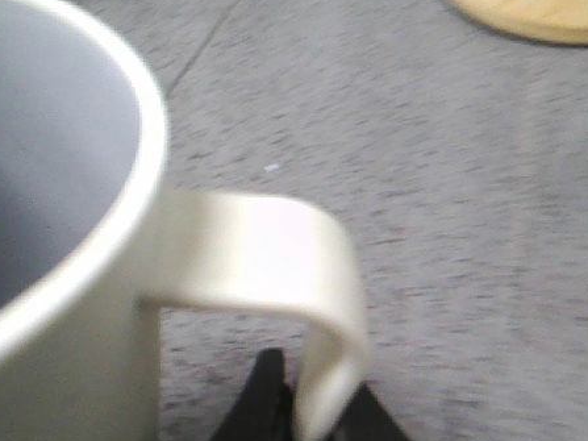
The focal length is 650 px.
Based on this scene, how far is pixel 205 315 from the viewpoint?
0.204 metres

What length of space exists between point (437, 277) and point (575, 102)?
4.78 inches

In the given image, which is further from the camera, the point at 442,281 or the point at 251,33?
the point at 251,33

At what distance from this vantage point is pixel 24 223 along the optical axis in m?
0.112

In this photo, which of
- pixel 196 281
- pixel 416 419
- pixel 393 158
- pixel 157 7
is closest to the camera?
pixel 196 281

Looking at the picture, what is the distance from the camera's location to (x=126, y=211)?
0.063 meters

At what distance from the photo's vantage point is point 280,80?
0.305 m

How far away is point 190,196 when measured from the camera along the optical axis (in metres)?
0.082

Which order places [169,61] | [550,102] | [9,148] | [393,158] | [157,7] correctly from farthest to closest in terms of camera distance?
1. [157,7]
2. [169,61]
3. [550,102]
4. [393,158]
5. [9,148]

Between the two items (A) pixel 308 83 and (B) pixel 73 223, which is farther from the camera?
(A) pixel 308 83

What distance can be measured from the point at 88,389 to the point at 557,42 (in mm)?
306

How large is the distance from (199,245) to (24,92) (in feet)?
0.138

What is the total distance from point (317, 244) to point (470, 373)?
0.121 meters

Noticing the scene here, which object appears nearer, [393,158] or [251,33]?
[393,158]

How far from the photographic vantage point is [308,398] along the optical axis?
8.7 cm

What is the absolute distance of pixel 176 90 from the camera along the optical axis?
1.001 ft

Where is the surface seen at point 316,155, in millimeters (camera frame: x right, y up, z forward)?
(9, 26, 261)

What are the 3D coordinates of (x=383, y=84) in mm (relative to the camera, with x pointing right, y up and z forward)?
(41, 62, 298)

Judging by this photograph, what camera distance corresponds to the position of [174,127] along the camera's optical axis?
0.283 m

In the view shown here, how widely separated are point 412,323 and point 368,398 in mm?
107

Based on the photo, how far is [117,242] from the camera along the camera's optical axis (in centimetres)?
6.1

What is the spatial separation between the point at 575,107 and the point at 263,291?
0.797 ft

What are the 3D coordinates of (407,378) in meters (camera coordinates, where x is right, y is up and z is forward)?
(0.032, -0.044, 0.183)
